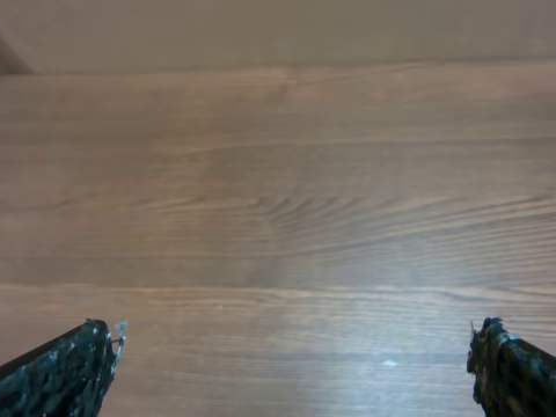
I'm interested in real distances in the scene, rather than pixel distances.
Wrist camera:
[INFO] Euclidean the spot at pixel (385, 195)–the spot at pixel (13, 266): 48.6 centimeters
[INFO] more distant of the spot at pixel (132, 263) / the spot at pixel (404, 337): the spot at pixel (132, 263)
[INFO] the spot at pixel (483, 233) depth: 44.4 centimeters
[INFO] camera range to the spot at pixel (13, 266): 49.5 centimeters
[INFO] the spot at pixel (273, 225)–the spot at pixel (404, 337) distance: 20.2 centimeters
